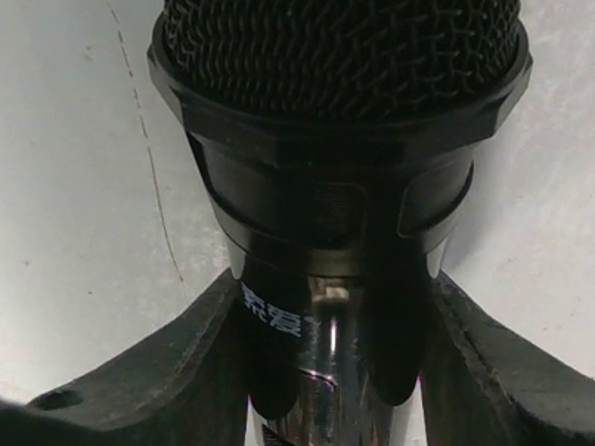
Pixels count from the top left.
[INFO] pixel (2, 331) camera range (cm): 17.7
[INFO] direct distance pixel (101, 183)–pixel (118, 250) (cm): 2.0
[INFO] measured depth of pixel (101, 183) (cm): 14.0
[INFO] front-most of pixel (43, 262), pixel (6, 361): pixel (43, 262)
